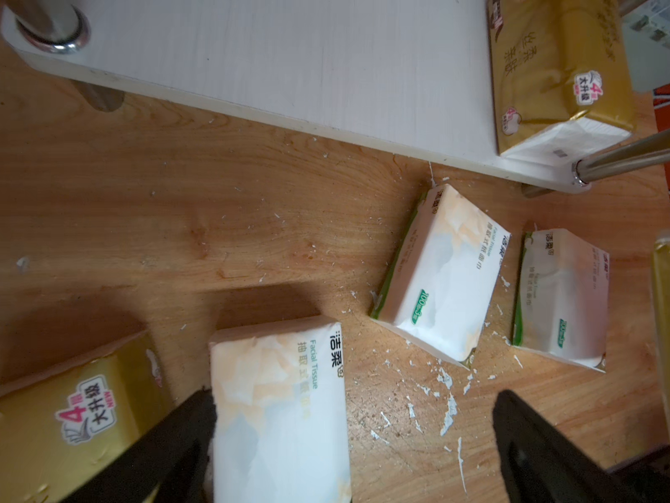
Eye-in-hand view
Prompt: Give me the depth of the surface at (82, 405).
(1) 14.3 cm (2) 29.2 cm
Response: (1)

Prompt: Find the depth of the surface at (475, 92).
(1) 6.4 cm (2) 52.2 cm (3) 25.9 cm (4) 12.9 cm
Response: (3)

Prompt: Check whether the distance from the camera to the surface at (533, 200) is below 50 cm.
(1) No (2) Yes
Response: (2)

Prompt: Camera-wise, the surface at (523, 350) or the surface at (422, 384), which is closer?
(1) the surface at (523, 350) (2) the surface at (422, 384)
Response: (2)

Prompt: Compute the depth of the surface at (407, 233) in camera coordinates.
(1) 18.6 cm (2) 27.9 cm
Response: (2)

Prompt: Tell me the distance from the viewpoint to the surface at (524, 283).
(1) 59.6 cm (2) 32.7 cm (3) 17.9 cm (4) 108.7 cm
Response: (2)

